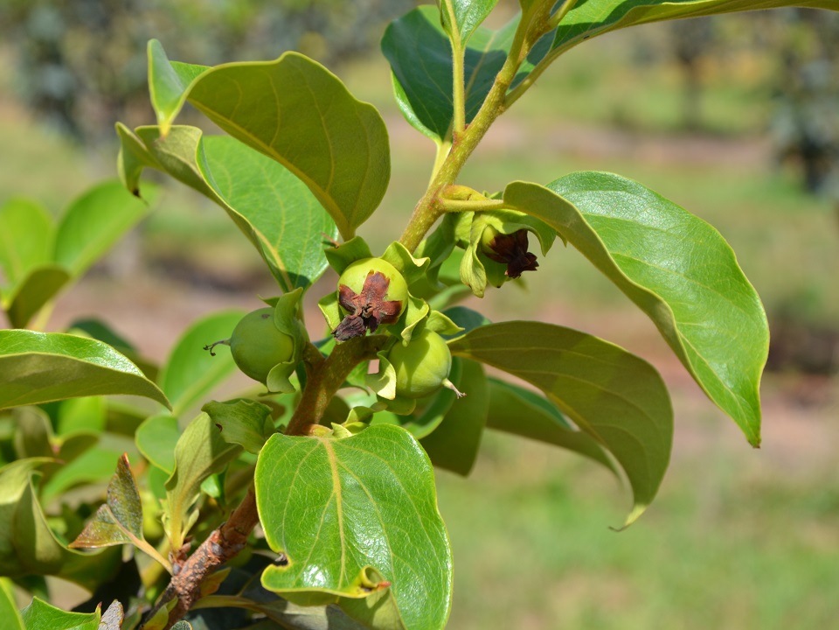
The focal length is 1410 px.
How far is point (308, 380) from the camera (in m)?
0.42
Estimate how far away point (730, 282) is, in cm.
39.4
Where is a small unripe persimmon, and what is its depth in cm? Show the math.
Pixel: (369, 297)
Edges: (344, 340), (389, 262)
Apparent size = √((389 - 344)² + (340 - 262)²) = 90 px
Real size ≈ 2.5 cm
Depth = focal length × real size / apparent size = 1410 × 2.5 / 90 = 39.2 cm
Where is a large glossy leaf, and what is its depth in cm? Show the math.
Pixel: (667, 278)
Edges: (567, 177), (759, 439)
Apparent size = √((759 - 567)² + (439 - 177)²) = 325 px
Real size ≈ 9.1 cm
Depth = focal length × real size / apparent size = 1410 × 9.1 / 325 = 39.5 cm
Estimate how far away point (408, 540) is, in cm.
37.8
